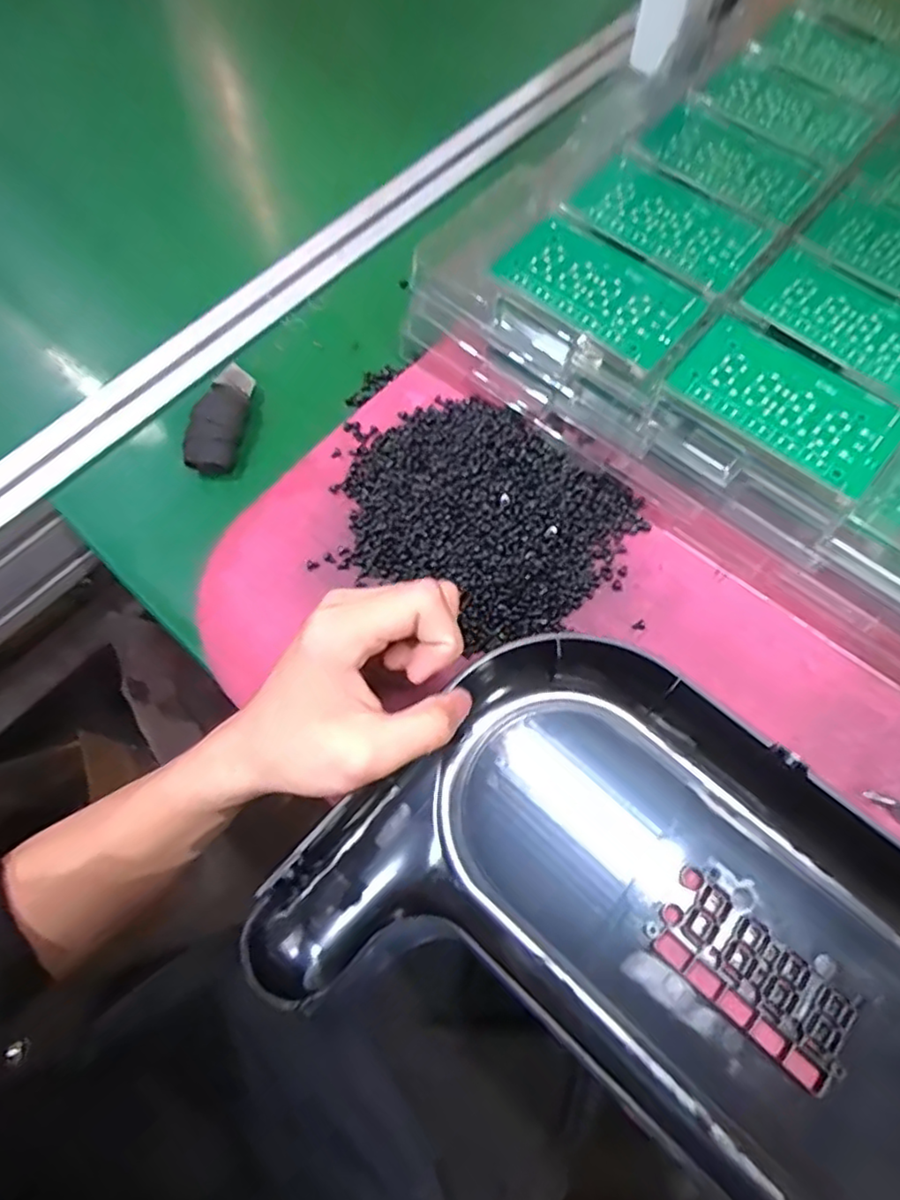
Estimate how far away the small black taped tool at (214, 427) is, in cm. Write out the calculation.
Opposite edges: (235, 364), (202, 476)
Actual size across the view ≈ 7.0 cm
Apparent size = √((235 - 202)² + (476 - 364)²) = 117 px
Focal length ≈ 660 px
Distance from the camera = focal length · actual size / apparent size = 660 · 7.0 / 117 = 39.5 cm
